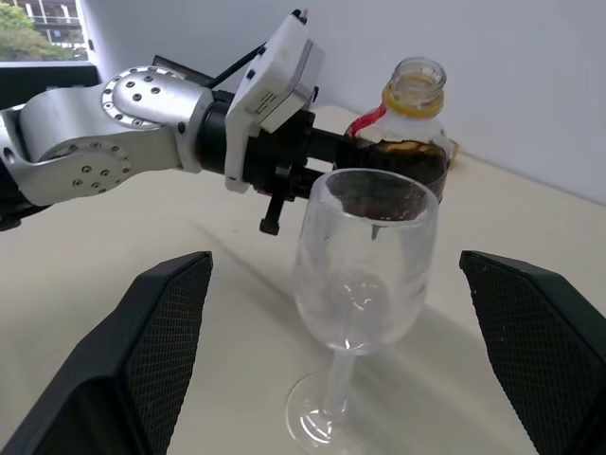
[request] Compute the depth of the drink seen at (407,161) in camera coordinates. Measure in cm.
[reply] 22.1 centimeters.
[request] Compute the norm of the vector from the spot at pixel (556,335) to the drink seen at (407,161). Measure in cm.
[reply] 16.6 centimeters.
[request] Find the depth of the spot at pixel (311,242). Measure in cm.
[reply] 18.3 centimeters.
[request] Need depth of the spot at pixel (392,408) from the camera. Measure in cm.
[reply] 27.3 centimeters.
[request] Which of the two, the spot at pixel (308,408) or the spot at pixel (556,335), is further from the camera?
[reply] The spot at pixel (308,408).
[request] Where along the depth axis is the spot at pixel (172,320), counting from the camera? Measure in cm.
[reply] 7.4 centimeters.
